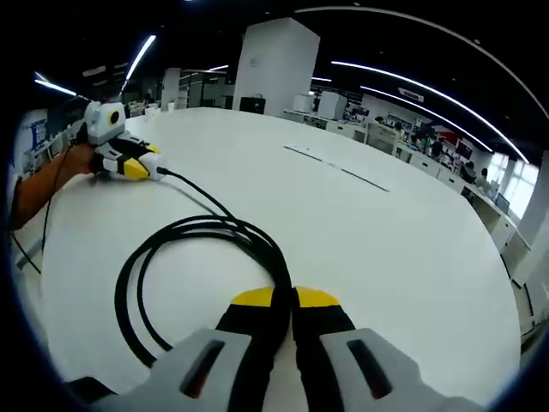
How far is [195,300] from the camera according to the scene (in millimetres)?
109

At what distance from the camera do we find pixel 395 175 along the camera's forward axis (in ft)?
1.626

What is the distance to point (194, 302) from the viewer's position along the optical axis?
0.108m

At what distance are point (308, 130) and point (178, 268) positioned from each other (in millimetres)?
895

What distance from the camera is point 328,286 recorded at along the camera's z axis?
0.142 m

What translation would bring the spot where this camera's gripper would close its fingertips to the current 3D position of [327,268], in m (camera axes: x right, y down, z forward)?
(0.029, -0.001, 0.032)

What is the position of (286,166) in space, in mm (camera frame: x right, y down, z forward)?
(5, -89, 360)

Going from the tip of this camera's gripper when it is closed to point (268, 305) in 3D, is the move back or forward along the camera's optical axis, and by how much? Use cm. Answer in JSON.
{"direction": "back", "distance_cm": 4.4}

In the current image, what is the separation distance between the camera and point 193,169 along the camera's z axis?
0.929 ft

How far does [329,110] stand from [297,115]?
32.14 inches

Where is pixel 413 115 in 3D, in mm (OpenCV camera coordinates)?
(4511, -3292, 4474)

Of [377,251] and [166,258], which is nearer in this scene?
[166,258]

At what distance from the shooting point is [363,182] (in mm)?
373

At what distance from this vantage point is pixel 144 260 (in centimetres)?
11.9

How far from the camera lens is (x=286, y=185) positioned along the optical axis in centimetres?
28.5

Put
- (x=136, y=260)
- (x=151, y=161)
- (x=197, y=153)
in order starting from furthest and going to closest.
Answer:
(x=197, y=153)
(x=151, y=161)
(x=136, y=260)

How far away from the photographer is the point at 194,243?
155 mm

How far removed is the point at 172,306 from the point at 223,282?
1.81 inches

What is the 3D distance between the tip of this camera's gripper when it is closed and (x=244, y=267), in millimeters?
49

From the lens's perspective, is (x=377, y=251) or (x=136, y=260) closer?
(x=136, y=260)

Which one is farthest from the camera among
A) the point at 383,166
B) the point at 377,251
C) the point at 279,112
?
the point at 279,112

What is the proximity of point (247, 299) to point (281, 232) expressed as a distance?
10.5 centimetres

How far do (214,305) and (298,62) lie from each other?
3.664 m

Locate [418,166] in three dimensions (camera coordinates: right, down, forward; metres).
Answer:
(1.598, -0.514, 1.693)

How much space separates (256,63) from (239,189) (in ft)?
11.277

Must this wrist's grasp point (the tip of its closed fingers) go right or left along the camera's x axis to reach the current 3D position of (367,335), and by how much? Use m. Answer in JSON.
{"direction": "right", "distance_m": 0.023}

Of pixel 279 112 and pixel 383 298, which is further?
pixel 279 112
